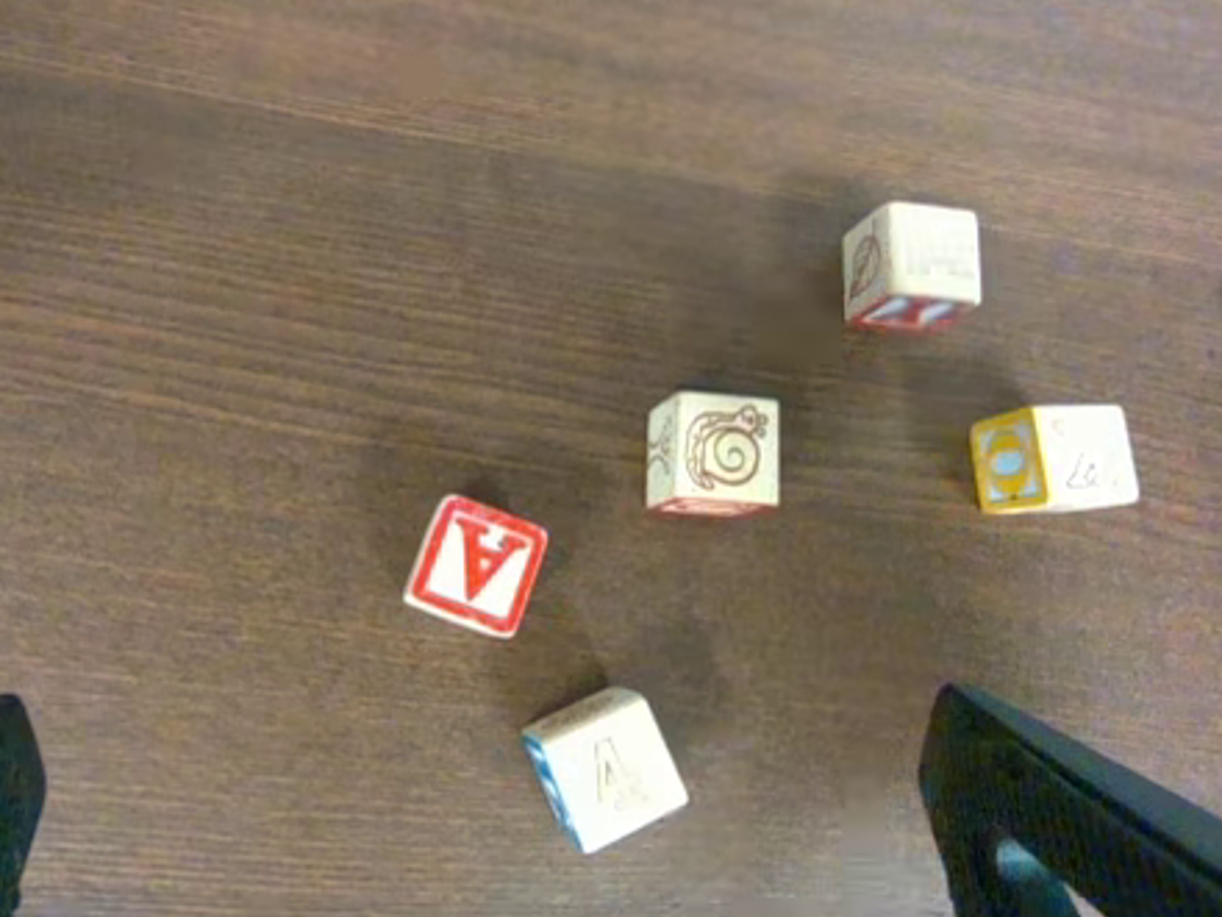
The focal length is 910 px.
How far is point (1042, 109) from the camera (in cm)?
34.1
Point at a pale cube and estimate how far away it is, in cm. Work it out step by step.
Position in the image: (601, 754)
Edges: (575, 704), (634, 829)
Apparent size = sqrt((634 - 575)^2 + (829 - 704)^2) = 138 px
Actual size: about 3.4 cm
Depth = focal length * actual size / apparent size = 910 * 3.4 / 138 = 22.4 cm
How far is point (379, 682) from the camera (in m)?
0.260
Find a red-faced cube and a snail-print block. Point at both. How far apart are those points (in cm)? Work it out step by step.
Red-faced cube: at (481, 548), depth: about 24.3 cm
Snail-print block: at (712, 432), depth: about 25.8 cm
Difference in the image plane: about 7.3 cm
Depth difference = 25.8 - 24.3 = 1.5 cm
Total distance = sqrt(difference in the image plane^2 + depth difference^2) = sqrt(7.3^2 + 1.5^2) = 7.5 cm
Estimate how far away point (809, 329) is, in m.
0.305
